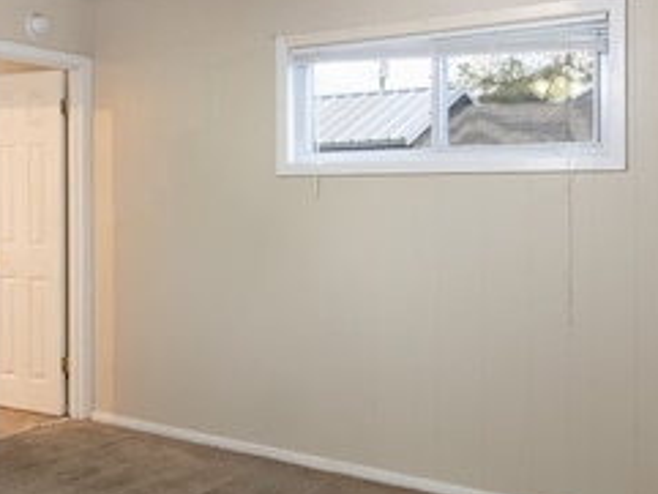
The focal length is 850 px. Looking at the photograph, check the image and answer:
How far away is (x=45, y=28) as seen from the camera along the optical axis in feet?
14.4

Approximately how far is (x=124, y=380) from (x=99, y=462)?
69cm

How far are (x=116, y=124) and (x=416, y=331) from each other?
208cm

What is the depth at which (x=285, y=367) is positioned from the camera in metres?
4.18

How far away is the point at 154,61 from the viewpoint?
4500mm

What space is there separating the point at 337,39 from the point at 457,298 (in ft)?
4.31

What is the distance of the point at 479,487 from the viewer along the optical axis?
12.2 ft

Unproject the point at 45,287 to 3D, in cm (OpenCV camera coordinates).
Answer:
(-166, 23, 488)

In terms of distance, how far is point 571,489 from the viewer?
350 centimetres

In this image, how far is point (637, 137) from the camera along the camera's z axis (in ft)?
10.8

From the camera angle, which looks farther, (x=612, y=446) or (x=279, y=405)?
(x=279, y=405)

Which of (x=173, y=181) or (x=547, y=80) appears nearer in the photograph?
(x=547, y=80)

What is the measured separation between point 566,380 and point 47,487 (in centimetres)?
226

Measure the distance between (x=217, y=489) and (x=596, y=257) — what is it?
1886 mm

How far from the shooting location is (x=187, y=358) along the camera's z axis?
4.49 meters

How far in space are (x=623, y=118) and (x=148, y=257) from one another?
253 centimetres

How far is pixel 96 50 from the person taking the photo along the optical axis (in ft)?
15.4

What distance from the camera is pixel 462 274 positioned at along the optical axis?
3.68 meters

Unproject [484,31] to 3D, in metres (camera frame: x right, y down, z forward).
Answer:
(0.65, -0.92, 3.59)

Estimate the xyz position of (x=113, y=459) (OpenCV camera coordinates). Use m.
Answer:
(-1.06, 1.03, 4.15)
